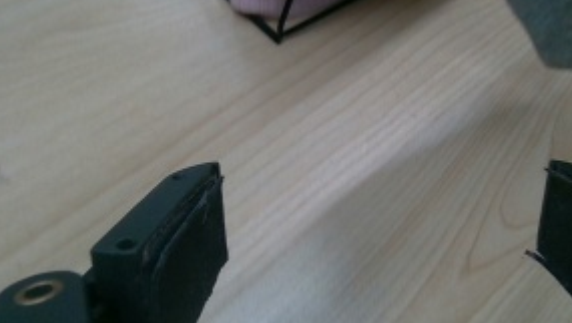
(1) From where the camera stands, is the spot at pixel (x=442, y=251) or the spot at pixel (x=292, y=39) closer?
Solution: It looks like the spot at pixel (x=442, y=251) is nearer.
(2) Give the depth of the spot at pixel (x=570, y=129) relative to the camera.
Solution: 205 millimetres from the camera.
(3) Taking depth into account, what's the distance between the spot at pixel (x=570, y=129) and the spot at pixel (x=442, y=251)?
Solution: Looks like 101 millimetres.
